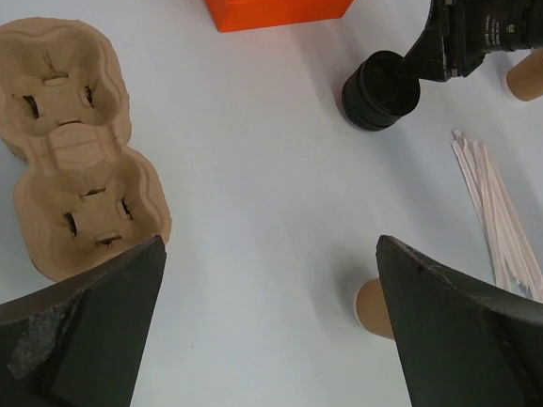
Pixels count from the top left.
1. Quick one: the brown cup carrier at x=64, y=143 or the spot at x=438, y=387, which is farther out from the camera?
the brown cup carrier at x=64, y=143
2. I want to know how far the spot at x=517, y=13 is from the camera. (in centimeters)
35 centimeters
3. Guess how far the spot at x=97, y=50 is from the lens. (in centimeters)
31 centimeters
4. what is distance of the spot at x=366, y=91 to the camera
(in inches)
18 inches
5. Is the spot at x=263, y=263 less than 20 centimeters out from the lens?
no
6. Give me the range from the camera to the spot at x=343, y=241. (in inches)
18 inches
